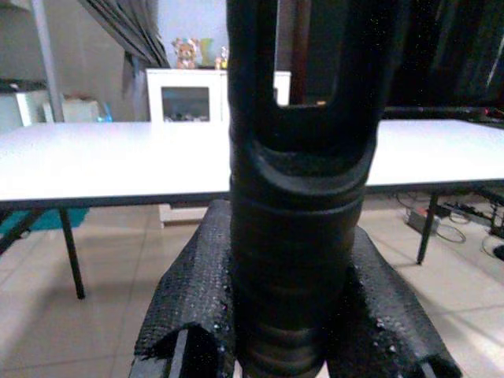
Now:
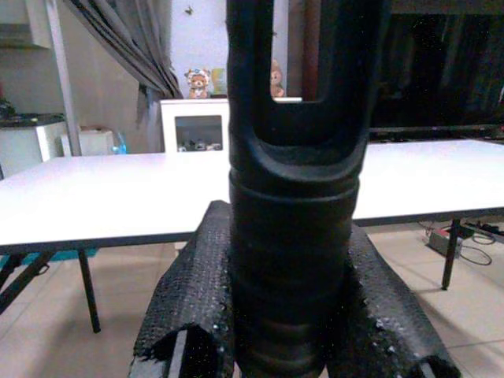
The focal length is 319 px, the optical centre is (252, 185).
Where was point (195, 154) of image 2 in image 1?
[183, 125]
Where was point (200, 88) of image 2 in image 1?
[188, 58]
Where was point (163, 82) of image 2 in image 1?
[149, 50]
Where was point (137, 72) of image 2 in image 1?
[123, 39]
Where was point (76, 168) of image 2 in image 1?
[60, 135]
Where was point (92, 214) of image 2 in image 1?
[75, 178]
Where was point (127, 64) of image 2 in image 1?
[113, 30]
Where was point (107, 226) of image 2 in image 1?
[90, 190]
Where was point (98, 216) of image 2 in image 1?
[80, 180]
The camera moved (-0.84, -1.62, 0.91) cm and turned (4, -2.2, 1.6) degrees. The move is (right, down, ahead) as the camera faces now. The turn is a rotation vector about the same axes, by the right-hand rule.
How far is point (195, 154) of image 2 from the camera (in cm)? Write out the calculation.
Match in image 1: (183, 125)
Lens distortion: small
Corrected for the turn = (183, 125) rotated by (-4, 2.2, -1.6) degrees = (195, 150)
Parallax in y = 150 - 154 = -4 px, too small to triangulate
Estimated depth: about 102.4 cm
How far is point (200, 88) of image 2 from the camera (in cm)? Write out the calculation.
Match in image 1: (188, 58)
Lens distortion: small
Corrected for the turn = (188, 58) rotated by (-4, 2.2, -1.6) degrees = (199, 86)
Parallax in y = 86 - 88 = -2 px, too small to triangulate
Estimated depth: about 173.1 cm
